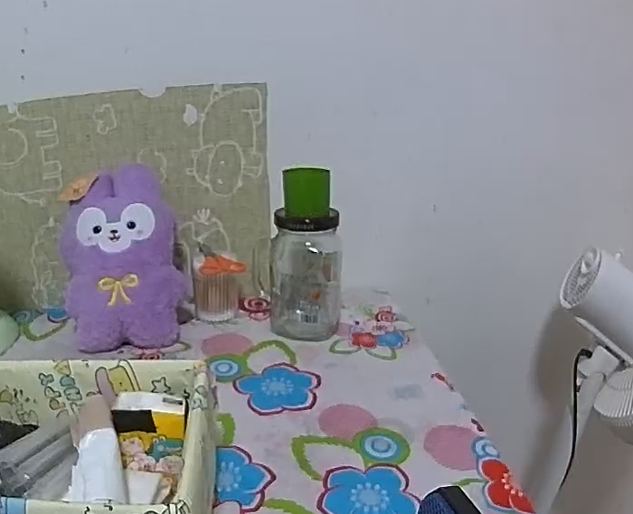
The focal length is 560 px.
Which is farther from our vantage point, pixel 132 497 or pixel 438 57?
pixel 438 57

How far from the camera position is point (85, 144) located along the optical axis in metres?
0.65

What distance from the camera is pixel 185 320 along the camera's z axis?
2.198 feet

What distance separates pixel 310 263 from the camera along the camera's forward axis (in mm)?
607

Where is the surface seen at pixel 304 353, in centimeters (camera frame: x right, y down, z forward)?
(-1.2, 10.4, 60.1)

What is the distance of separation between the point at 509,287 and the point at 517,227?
9.4cm

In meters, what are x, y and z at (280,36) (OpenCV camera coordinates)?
(-0.033, -0.277, 0.664)

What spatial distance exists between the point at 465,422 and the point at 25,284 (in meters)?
0.58

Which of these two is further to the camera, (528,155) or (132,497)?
(528,155)

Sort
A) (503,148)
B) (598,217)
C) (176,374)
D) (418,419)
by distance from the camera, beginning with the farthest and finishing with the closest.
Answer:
(598,217)
(503,148)
(418,419)
(176,374)

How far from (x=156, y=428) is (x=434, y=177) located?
1.763ft

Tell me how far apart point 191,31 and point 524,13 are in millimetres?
463

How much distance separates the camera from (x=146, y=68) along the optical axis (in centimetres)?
64.2

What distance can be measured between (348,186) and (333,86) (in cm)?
13.3

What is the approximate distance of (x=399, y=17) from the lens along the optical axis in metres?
0.68

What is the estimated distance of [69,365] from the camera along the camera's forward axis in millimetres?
366

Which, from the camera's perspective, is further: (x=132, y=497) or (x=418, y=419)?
(x=418, y=419)

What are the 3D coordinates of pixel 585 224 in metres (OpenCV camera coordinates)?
(0.437, -0.063, 0.824)

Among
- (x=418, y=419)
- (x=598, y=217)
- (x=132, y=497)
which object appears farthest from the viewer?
(x=598, y=217)

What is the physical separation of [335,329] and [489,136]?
358mm

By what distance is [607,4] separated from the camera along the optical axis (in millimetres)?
730

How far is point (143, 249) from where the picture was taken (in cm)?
60.1

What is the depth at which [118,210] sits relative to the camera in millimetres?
617
